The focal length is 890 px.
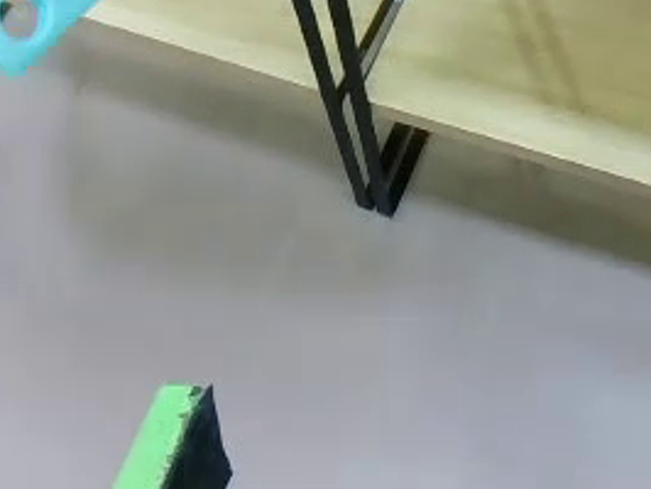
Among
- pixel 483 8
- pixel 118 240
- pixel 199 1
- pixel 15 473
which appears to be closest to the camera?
pixel 483 8

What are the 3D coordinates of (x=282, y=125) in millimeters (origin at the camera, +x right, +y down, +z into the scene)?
(-34, -91, 677)

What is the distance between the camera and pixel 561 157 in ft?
1.498

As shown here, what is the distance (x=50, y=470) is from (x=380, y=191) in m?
0.313

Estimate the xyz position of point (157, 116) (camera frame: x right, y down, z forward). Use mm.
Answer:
(-136, -101, 699)

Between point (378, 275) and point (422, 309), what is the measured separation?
1.58 inches

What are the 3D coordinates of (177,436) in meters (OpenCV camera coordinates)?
(-0.022, 0.027, 0.124)

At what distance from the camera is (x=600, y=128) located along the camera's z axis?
0.458 metres

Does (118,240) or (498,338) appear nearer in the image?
(498,338)

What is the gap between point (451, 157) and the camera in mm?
643

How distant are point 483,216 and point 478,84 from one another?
6.35 inches

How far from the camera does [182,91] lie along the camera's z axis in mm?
704

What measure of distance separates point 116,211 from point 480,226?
279 millimetres

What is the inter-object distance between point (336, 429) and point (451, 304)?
0.117 m

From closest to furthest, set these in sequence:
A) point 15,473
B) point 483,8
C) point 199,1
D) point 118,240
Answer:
point 483,8 < point 199,1 < point 15,473 < point 118,240

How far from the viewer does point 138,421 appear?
61.4 cm

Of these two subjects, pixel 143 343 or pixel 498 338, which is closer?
pixel 498 338

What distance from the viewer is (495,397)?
0.577 m

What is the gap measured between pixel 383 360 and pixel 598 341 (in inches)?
5.80

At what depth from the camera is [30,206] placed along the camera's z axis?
0.690 m

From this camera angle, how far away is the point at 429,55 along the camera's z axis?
1.618ft

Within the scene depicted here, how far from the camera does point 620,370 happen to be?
0.567 metres

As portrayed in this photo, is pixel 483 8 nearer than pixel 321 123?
Yes
